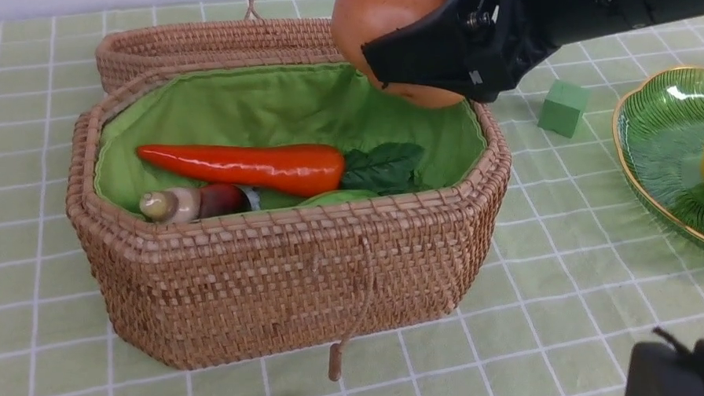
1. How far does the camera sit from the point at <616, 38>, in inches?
About 29.7in.
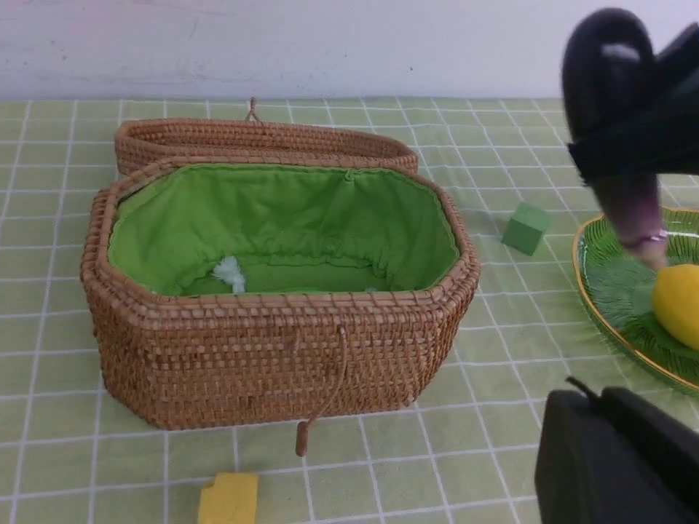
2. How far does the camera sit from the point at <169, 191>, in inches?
About 19.5in.
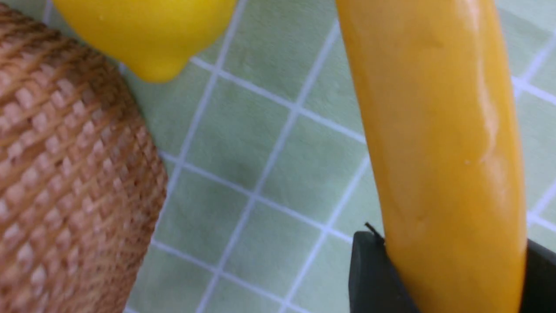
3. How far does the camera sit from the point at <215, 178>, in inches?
About 7.6in.
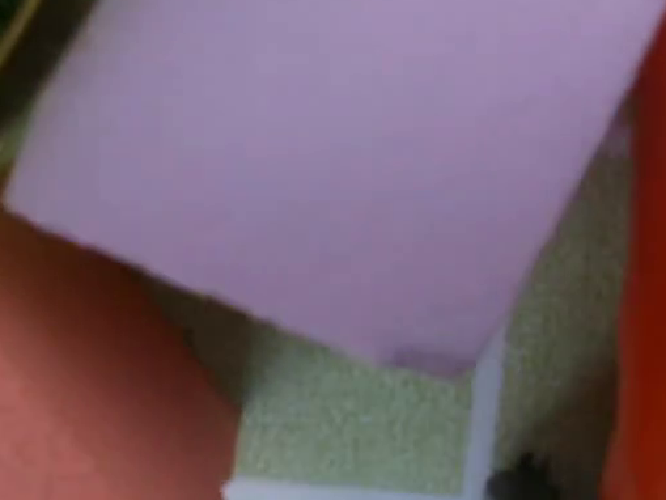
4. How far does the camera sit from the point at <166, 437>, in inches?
About 3.8in.
